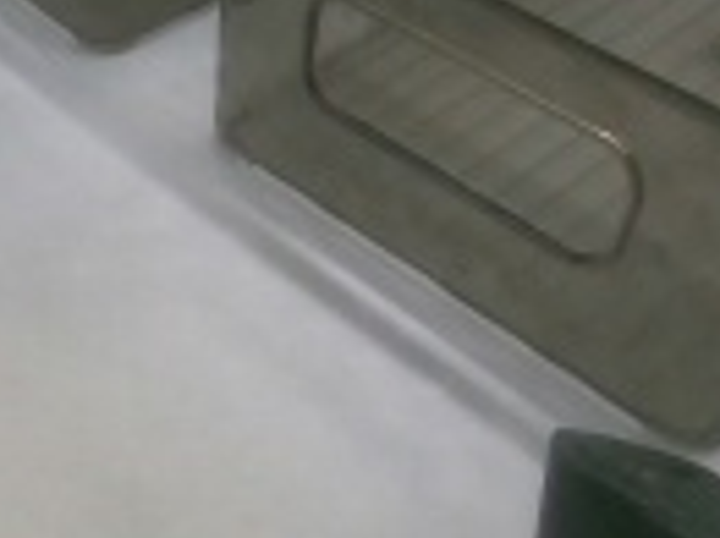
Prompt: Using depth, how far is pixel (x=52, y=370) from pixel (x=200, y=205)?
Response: 0.066 m

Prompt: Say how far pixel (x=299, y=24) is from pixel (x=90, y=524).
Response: 0.124 m

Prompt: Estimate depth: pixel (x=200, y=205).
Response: 0.311 m

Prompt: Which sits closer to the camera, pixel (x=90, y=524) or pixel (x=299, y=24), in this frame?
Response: pixel (x=90, y=524)

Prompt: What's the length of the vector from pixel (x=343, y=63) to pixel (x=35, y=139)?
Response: 0.093 m

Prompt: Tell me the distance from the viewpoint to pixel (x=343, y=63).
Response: 0.283 m

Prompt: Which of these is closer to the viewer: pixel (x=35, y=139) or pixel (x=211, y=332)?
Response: pixel (x=211, y=332)

